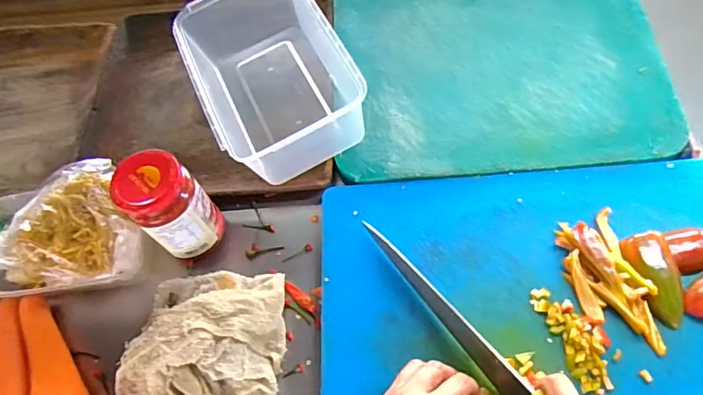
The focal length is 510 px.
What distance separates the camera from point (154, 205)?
47.8cm

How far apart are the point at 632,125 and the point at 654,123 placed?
24mm

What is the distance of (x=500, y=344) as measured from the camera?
18.37 inches

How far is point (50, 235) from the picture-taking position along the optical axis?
1.712ft

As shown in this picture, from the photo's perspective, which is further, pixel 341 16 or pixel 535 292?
pixel 341 16

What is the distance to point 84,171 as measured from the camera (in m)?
0.552

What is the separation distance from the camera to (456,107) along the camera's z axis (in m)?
0.596

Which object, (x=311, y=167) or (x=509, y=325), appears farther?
(x=311, y=167)

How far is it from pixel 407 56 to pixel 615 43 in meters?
0.253

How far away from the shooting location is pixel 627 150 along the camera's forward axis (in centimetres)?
53.8

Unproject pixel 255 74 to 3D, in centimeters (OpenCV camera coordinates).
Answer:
(-12.0, -15.6, 66.6)

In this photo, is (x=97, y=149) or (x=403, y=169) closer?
(x=403, y=169)

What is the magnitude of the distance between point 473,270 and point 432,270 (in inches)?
1.61

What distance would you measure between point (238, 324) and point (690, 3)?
68.4 cm

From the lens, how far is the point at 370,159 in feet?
1.877

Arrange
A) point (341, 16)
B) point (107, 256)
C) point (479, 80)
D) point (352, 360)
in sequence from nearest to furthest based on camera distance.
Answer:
point (352, 360), point (107, 256), point (479, 80), point (341, 16)

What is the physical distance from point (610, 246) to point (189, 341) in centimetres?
41.2

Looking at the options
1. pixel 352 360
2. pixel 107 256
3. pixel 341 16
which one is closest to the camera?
pixel 352 360

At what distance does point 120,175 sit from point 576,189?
17.87 inches

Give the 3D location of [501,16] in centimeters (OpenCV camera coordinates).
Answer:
(19.5, -23.3, 65.1)

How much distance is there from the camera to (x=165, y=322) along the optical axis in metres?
0.481

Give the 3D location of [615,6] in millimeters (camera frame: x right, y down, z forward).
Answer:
(338, -244, 637)

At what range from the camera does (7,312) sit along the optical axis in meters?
0.540
